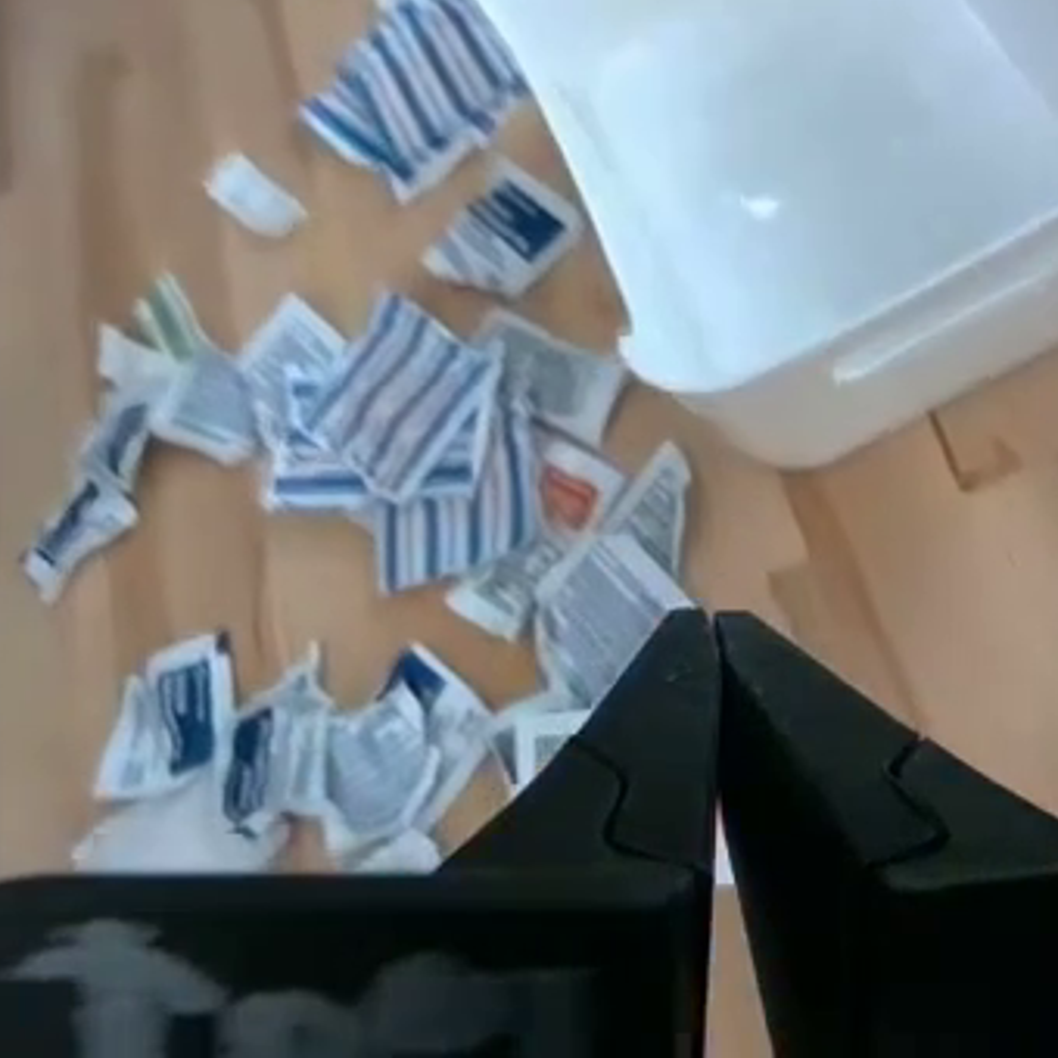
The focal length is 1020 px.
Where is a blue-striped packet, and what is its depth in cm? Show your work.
Position in the image: (443, 533)
Endpoints: (381, 584), (536, 459)
Size in pixels = √((536 − 381)² + (584 − 459)²) = 199 px
Actual size ≈ 6.5 cm
Distance from the camera = focal length × actual size / size in pixels = 1020 × 6.5 / 199 = 33.3 cm
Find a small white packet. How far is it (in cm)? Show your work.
Position in the image: (505, 238)
Endpoints: (470, 286), (547, 188)
Size in pixels = √((547 − 470)² + (286 − 188)²) = 125 px
Actual size ≈ 4.4 cm
Distance from the camera = focal length × actual size / size in pixels = 1020 × 4.4 / 125 = 35.9 cm
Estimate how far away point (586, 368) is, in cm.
32.1
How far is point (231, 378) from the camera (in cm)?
37.6
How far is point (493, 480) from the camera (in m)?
0.32
